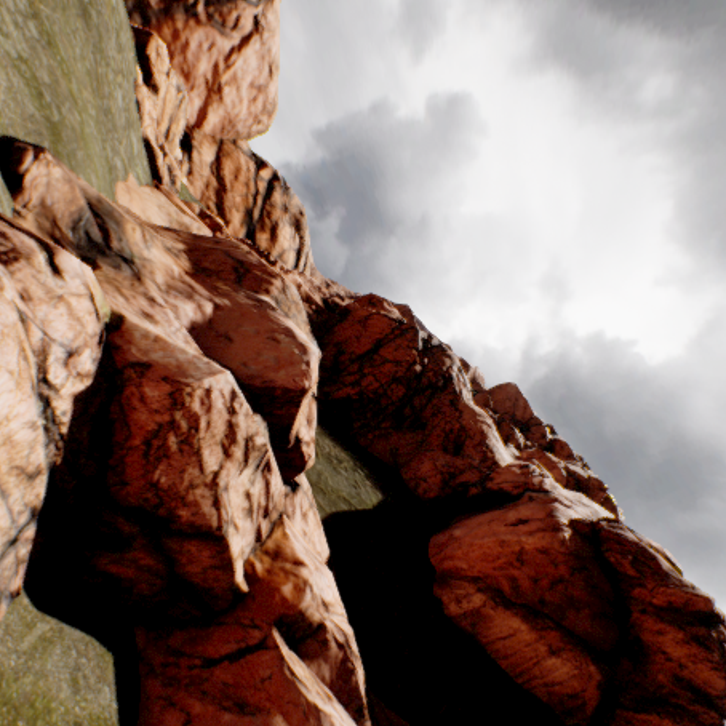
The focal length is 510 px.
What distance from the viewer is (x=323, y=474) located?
2578 cm

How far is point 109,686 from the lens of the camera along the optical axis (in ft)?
31.6

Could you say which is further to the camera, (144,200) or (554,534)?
(144,200)

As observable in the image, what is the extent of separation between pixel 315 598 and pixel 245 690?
3.06 m

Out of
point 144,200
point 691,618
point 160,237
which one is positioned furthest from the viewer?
point 144,200

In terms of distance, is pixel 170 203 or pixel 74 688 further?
pixel 170 203

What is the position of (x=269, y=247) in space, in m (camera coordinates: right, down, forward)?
(-10.77, -13.14, 60.13)

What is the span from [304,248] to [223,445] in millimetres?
59350

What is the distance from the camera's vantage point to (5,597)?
834 centimetres

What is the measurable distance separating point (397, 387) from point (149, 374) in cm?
2760

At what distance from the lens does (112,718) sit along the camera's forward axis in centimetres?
927

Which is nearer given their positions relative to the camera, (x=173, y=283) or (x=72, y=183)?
(x=72, y=183)

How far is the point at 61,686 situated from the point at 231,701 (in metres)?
3.42

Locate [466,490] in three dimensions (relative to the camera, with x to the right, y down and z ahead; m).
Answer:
(6.52, 8.12, 31.80)

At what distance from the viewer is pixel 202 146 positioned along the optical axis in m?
54.4

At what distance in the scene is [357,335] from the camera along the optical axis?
134ft

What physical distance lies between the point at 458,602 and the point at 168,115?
38177 millimetres

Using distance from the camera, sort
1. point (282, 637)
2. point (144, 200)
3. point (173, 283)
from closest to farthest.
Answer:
point (282, 637) → point (173, 283) → point (144, 200)

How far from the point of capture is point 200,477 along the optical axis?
1116cm

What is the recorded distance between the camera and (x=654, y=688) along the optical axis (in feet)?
62.4

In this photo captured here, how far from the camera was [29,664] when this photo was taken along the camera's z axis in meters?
8.33

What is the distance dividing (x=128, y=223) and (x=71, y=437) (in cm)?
774

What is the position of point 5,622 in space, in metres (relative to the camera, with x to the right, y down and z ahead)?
(-5.88, 4.29, 8.23)
